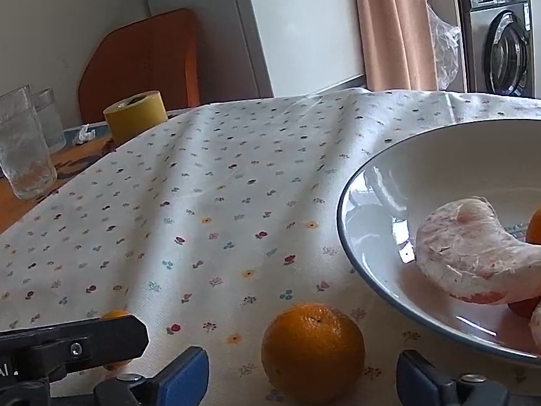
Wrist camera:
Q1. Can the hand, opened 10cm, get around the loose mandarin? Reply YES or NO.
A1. YES

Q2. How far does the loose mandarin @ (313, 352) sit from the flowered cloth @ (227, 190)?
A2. ~21.7cm

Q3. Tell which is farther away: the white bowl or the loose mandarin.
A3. The white bowl

